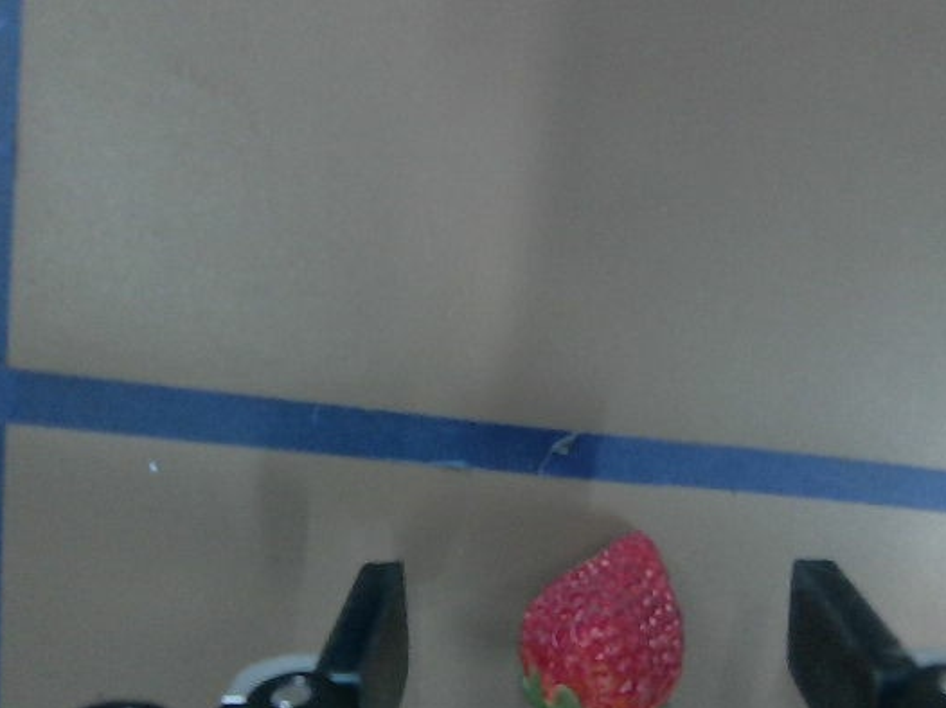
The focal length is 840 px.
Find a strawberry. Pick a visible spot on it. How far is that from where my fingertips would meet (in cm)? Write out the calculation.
Where the fingertips would meet: pixel (598, 602), depth ≈ 15.9 cm
Strawberry: pixel (601, 635), depth ≈ 15.0 cm
Ahead = object depth - fingertip depth = 15.0 - 15.9 = -0.9 cm
Right of the fingertips ≈ 0.0 cm
Down from the fingertips ≈ 0.4 cm
Straight-line distance = √(ahead² + right² + down²) = √((-0.9)² + 0.0² + 0.4²) = 1.0 cm
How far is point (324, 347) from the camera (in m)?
0.147
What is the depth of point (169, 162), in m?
0.132
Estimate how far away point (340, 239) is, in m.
0.141
